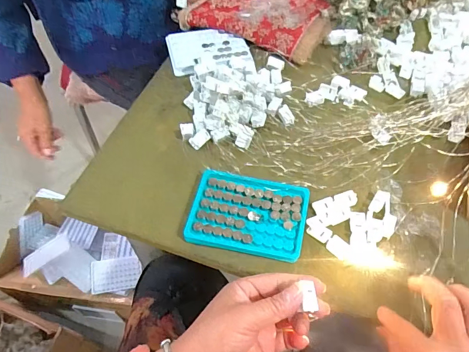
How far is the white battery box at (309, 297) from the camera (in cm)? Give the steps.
Edges: (306, 280), (311, 314)
True size: about 3.1 cm
Apparent size = sqrt((311 - 306)^2 + (314 - 280)^2) = 34 px
Focal length: about 370 px
Depth = focal length * true size / apparent size = 370 * 3.1 / 34 = 33.7 cm
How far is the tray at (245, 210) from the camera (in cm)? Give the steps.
Edges: (190, 205), (304, 228)
True size: about 13.9 cm
Apparent size = sqrt((304 - 190)^2 + (228 - 205)^2) = 116 px
Depth = focal length * true size / apparent size = 370 * 13.9 / 116 = 44.3 cm
